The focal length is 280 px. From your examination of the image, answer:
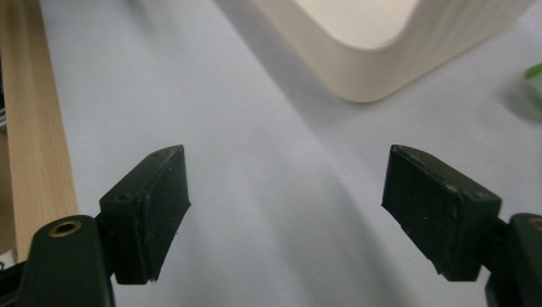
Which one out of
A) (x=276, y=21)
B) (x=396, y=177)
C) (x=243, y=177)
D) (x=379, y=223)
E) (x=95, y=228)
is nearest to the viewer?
(x=95, y=228)

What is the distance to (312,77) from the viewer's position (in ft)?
0.573

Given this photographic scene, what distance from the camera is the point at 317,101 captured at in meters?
0.166

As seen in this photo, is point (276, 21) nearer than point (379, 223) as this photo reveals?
No

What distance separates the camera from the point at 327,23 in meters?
0.193

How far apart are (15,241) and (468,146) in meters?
0.253

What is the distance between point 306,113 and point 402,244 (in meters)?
0.085

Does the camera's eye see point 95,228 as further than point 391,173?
No

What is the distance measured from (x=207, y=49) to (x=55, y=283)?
18.0cm

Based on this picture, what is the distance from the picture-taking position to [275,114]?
16.7 cm

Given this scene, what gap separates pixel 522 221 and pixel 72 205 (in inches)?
7.97

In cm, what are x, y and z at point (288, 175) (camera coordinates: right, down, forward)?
(1.0, 1.2, 14.8)

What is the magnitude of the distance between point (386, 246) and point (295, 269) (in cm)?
4.3

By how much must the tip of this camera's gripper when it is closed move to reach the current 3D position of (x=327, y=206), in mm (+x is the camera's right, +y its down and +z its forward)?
(20, 18, 26)

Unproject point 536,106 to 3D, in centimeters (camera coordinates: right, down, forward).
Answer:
(13.9, -2.5, 14.4)

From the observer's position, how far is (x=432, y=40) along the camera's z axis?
0.121 meters

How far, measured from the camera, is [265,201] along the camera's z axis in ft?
0.473

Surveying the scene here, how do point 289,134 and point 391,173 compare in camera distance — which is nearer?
point 391,173

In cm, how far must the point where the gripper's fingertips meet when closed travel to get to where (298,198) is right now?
3.4

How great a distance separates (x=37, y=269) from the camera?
5.4 cm

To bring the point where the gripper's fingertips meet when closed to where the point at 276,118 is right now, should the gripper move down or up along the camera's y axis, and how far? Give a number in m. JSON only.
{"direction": "up", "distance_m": 0.030}

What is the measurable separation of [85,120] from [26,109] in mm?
57

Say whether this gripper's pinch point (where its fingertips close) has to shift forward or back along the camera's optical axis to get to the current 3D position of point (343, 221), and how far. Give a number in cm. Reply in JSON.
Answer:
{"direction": "forward", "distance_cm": 2.1}

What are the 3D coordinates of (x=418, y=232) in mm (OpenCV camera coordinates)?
(44, 23, 81)

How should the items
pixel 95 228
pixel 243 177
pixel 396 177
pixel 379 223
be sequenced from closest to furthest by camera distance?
1. pixel 95 228
2. pixel 396 177
3. pixel 379 223
4. pixel 243 177

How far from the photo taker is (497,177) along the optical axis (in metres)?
0.132

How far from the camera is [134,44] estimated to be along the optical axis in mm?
216
